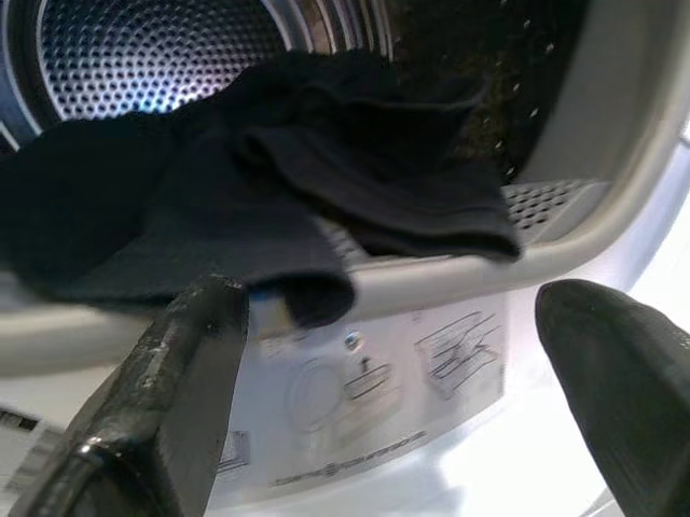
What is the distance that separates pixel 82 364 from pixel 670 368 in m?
0.146

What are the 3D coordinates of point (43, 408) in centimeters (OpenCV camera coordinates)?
(-9.0, 4.4, 12.8)

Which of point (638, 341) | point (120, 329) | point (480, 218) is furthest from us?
point (480, 218)

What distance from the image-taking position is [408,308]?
0.170 meters

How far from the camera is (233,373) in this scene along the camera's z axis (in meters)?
0.092

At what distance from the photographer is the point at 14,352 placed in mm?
126

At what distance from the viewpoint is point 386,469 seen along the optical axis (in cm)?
19.1

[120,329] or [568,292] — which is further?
[120,329]

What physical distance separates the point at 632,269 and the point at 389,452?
0.154 meters

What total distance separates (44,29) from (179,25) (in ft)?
0.530

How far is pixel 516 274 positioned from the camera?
185mm

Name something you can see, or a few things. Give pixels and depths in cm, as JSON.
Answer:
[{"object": "printed instruction sticker", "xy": [367, 376], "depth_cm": 17.3}]

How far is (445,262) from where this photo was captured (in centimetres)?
17.2

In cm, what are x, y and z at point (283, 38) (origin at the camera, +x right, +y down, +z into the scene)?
(-9.9, -33.6, 66.7)

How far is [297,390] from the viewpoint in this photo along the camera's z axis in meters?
0.160

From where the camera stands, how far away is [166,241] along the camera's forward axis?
0.144 m

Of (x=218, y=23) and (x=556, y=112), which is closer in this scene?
(x=556, y=112)

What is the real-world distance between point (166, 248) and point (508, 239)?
12.6 centimetres
